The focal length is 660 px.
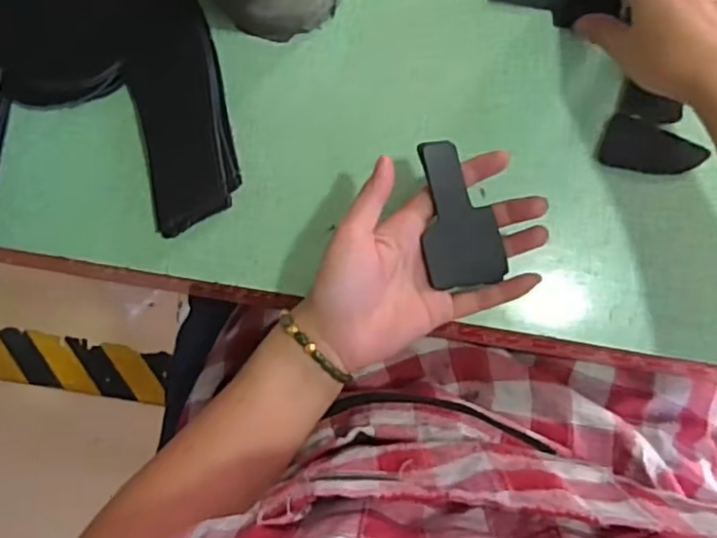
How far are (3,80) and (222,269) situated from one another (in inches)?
8.45

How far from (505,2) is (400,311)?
240 millimetres

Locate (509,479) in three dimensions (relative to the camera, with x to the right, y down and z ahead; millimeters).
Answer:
(66, 93, 305)

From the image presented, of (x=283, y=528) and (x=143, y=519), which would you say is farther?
(x=143, y=519)

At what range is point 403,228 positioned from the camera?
1.347ft

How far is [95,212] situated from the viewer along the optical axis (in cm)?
46.0

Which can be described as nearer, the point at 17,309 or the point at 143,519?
the point at 143,519

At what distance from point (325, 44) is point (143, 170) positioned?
6.36 inches

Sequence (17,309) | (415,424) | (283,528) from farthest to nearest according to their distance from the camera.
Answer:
1. (17,309)
2. (415,424)
3. (283,528)

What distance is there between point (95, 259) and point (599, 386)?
0.374 metres

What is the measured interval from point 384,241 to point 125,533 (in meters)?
0.227

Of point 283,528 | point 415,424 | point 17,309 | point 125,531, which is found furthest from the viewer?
point 17,309

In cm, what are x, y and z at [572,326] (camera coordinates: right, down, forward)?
(14.1, 3.8, 46.3)

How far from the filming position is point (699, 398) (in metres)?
0.505

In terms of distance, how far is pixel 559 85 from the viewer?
18.66 inches

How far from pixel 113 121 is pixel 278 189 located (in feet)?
0.433

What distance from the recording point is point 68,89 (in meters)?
0.455

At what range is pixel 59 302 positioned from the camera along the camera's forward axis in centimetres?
115.7

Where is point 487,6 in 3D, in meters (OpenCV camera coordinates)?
(0.091, -0.189, 0.475)

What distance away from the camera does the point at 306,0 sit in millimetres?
427

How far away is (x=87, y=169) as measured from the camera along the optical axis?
460 millimetres

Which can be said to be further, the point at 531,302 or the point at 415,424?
the point at 531,302

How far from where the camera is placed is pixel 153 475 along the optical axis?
0.379 meters
